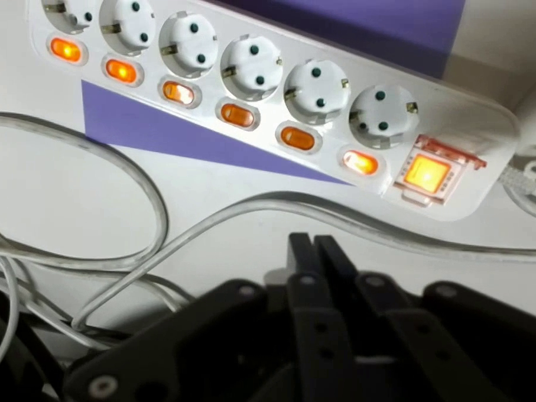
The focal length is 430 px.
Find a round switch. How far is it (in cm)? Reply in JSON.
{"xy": [360, 162], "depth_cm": 27.3}
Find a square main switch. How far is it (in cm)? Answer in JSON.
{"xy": [426, 173], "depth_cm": 26.4}
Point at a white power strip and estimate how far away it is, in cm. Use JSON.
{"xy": [491, 130], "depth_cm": 24.3}
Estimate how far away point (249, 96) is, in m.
0.28
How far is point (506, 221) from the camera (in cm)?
30.2
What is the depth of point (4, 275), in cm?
46.0
